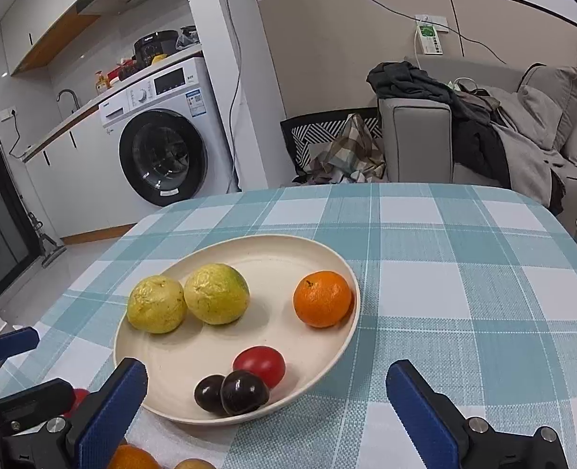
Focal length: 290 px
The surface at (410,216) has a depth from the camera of three hundred twenty-seven millimetres.
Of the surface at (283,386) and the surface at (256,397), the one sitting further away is the surface at (283,386).
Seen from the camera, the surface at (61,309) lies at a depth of two hundred ninety-five millimetres.
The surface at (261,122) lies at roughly one thousand one hundred seventy-three millimetres from the camera.
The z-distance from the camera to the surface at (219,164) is one thousand one hundred sixty-three millimetres.
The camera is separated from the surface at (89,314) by two hundred seventy-four millimetres.
